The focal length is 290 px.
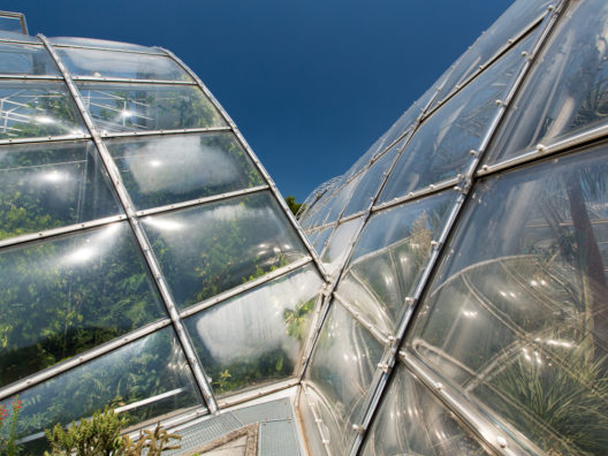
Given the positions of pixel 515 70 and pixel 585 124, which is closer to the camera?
pixel 585 124

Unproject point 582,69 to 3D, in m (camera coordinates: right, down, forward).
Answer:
(2.11, -1.20, 2.26)

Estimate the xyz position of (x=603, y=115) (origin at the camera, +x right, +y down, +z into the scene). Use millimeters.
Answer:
(1851, -693, 1848)

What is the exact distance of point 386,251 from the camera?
3539 millimetres

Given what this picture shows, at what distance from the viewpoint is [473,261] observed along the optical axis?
87.0 inches

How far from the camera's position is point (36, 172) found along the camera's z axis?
163 inches

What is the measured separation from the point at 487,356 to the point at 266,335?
3.09 meters

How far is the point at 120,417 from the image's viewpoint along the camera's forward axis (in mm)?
3310

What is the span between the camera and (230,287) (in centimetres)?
436

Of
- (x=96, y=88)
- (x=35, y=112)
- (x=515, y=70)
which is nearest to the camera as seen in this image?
(x=515, y=70)

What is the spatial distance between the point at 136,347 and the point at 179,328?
1.68 feet

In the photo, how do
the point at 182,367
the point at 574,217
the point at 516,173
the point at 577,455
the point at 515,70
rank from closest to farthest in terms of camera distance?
the point at 577,455 < the point at 574,217 < the point at 516,173 < the point at 515,70 < the point at 182,367

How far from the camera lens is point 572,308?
159 centimetres

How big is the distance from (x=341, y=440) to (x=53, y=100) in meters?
6.83

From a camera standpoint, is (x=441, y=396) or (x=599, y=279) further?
(x=441, y=396)

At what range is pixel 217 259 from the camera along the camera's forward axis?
4466 mm

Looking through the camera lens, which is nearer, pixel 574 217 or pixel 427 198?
pixel 574 217

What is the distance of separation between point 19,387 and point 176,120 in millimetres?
4768

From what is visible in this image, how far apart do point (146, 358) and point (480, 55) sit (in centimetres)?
647

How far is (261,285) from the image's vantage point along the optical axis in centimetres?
456

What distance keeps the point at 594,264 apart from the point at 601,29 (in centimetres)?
201

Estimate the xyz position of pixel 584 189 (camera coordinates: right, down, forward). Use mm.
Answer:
(1643, -226, 1753)

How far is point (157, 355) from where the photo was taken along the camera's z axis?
3633 mm
